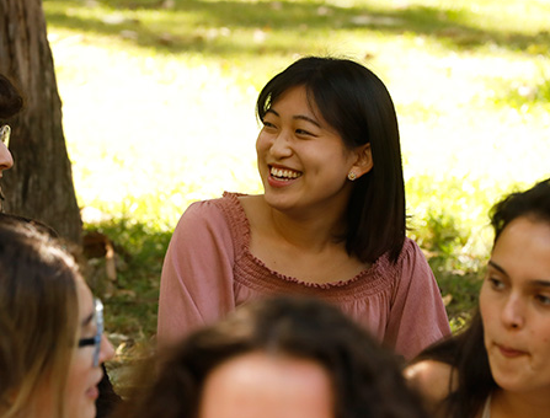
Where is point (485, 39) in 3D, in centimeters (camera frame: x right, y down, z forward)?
(157, -126, 1789)

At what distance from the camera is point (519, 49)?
17.2m

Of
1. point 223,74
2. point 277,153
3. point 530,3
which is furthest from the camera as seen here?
point 530,3

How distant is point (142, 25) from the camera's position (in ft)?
60.5

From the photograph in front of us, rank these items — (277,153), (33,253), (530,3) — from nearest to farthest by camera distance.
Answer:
(33,253), (277,153), (530,3)

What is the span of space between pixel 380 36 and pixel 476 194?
20.4ft

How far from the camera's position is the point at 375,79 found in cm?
700

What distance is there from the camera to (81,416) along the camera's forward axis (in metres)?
4.68

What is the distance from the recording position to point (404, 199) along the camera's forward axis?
7.10 metres

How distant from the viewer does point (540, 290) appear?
486 centimetres

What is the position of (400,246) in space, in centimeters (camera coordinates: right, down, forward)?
(37, 11, 708)

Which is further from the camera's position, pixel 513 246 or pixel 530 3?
pixel 530 3

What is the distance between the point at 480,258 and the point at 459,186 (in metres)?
1.33

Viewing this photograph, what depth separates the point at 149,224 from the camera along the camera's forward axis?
37.7 ft

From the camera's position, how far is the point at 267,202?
698 cm

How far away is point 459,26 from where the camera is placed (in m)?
18.8

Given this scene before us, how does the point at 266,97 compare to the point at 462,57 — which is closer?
the point at 266,97

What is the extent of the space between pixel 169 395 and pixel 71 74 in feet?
41.6

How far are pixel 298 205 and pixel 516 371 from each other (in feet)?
7.07

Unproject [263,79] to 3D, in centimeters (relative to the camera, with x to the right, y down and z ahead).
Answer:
(-7, -85, 1558)

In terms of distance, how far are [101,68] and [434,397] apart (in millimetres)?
11226

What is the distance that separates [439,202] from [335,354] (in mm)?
8574

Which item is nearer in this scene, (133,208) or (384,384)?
(384,384)
